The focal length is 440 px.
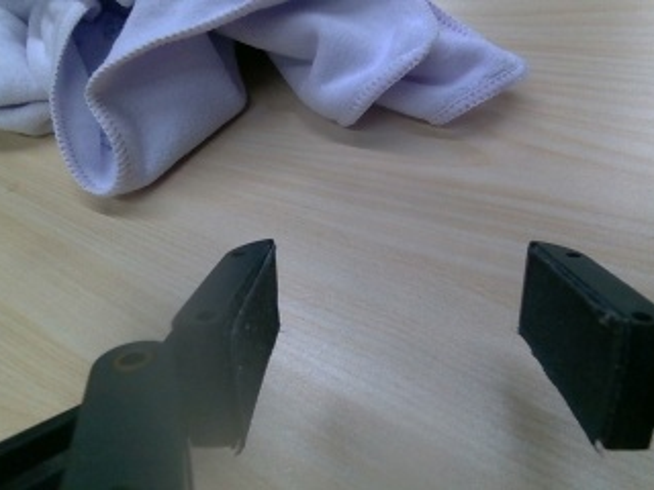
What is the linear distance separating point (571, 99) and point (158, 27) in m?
0.173

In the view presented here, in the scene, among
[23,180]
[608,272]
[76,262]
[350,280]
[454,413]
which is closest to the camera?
[608,272]

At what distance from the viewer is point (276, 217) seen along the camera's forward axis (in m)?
0.179

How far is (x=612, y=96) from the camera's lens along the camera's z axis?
18.1 cm

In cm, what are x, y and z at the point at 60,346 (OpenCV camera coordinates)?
(-9.5, 3.6, 16.6)

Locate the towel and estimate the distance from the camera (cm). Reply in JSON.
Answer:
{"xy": [231, 74], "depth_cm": 21.3}

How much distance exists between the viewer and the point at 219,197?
0.194 metres

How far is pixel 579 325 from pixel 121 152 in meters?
0.178

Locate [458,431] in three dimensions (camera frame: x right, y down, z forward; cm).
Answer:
(3.5, 5.0, 11.6)

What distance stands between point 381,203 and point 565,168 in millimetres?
71

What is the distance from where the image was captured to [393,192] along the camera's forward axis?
17.3 centimetres

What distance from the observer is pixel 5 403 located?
0.513 feet

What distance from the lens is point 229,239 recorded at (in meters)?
0.178

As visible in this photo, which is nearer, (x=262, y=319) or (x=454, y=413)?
(x=262, y=319)

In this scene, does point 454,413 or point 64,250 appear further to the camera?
point 64,250

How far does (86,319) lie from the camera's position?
17.0cm

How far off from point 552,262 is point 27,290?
19.5 centimetres

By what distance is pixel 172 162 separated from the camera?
0.204 metres
